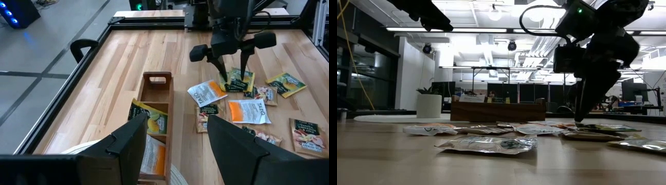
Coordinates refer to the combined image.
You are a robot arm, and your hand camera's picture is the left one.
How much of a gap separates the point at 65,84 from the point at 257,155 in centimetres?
52.3

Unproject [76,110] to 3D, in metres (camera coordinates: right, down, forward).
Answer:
(-0.229, 0.043, 0.425)

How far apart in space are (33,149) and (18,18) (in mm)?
3295

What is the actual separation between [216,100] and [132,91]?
0.222m

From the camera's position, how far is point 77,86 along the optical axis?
19.09 inches

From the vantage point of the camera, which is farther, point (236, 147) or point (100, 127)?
point (100, 127)

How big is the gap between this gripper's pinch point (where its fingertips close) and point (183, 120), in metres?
0.279

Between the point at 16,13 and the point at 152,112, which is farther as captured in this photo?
the point at 16,13

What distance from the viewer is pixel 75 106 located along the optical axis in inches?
17.09

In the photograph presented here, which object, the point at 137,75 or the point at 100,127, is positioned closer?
the point at 100,127

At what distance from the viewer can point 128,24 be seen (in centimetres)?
68.9

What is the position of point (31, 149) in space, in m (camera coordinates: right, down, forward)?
(-0.289, 0.121, 0.355)

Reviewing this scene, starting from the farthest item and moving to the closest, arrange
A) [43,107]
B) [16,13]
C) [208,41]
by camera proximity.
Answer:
1. [16,13]
2. [43,107]
3. [208,41]

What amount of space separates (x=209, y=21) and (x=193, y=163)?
20.75 inches

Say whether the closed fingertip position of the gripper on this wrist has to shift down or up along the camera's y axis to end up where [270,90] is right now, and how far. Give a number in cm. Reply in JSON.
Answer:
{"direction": "up", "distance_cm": 2.8}

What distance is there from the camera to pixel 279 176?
5.1 cm

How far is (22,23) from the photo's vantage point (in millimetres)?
2656

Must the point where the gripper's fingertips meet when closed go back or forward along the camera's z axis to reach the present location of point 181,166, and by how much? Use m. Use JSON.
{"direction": "forward", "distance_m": 0.208}

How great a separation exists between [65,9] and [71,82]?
3.408 m

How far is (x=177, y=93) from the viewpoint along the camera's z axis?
0.439 meters

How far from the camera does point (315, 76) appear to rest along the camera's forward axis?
0.442 meters

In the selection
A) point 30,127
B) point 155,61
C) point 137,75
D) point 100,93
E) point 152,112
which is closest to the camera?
point 152,112

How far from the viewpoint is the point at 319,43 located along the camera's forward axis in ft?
1.725

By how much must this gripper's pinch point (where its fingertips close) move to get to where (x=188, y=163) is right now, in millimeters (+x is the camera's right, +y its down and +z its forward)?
(33, 115, 211)

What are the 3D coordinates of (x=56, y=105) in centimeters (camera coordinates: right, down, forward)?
(-28.0, 3.2, 42.5)

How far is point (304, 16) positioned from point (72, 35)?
8.771ft

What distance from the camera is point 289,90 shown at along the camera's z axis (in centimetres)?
41.6
